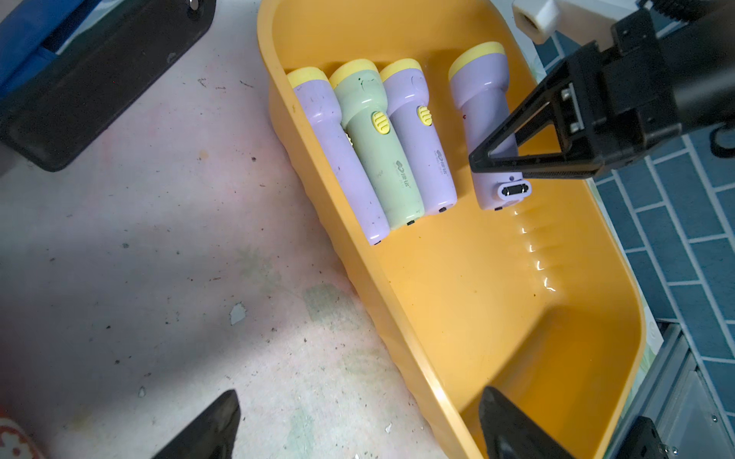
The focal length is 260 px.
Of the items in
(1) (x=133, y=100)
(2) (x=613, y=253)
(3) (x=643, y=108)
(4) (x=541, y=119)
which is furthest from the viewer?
(2) (x=613, y=253)

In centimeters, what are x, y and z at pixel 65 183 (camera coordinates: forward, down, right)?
(14.7, -3.4, -16.8)

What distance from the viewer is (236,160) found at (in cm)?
18.9

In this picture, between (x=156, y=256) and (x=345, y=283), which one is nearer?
(x=156, y=256)

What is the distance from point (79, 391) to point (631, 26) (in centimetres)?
33.7

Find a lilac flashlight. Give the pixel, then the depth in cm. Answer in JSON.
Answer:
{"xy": [483, 107], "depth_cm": 22.0}

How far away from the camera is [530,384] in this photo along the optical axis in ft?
0.80

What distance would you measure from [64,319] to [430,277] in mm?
242

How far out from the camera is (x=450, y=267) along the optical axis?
0.24m

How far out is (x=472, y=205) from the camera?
0.27 metres

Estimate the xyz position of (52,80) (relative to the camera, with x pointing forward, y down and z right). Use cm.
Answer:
(12.6, -7.6, -14.9)

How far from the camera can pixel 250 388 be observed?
16.5cm

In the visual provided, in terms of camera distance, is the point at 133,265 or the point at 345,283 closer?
the point at 133,265

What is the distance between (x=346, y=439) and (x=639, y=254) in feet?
1.93

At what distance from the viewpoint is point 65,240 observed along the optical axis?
14.3 cm

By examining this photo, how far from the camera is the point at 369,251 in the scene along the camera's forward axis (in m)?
0.13

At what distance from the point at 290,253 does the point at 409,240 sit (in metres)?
0.10

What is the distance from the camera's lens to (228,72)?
19.9 centimetres
